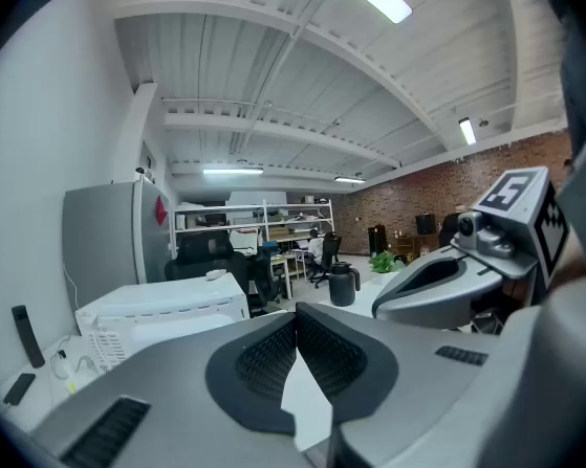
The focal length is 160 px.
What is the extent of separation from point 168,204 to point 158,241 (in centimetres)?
36.9

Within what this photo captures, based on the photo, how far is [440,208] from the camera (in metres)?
3.201

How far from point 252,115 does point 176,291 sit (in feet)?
7.739

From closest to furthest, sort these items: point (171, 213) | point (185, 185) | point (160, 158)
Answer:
point (160, 158) → point (171, 213) → point (185, 185)

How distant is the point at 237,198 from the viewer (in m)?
4.249

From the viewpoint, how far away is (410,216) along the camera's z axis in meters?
4.003

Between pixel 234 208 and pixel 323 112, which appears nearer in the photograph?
pixel 323 112

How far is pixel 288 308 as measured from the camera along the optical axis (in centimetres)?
237.8

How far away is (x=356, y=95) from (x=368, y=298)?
95.94 inches

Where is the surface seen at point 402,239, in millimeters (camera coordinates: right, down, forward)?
(3267, 182, 4191)

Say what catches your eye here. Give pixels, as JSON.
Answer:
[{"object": "remote", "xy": [25, 334]}]

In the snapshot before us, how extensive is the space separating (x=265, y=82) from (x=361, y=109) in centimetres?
148.5

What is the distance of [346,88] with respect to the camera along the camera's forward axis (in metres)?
1.503

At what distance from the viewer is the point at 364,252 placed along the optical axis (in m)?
5.475

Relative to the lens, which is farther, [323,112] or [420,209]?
[420,209]

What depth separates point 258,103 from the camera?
162.0 cm

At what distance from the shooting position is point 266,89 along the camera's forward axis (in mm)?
1381

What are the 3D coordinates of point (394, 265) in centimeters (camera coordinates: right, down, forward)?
(63.7, 20.3, 88.6)
